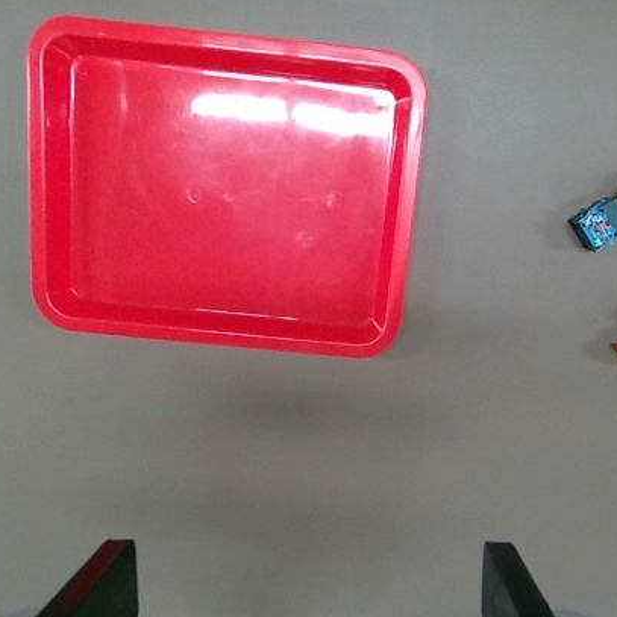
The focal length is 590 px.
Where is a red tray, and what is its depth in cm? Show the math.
Location: (225, 178)
Edge pixels: (31, 169), (413, 209)
Size in the image = sqrt((413 - 31)^2 + (209 - 169)^2) = 384 px
Actual size ≈ 33.0 cm
Depth = focal length * actual size / size in the image = 590 * 33.0 / 384 = 50.7 cm
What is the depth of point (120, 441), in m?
0.585
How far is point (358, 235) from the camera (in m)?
0.544
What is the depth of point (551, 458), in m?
0.596
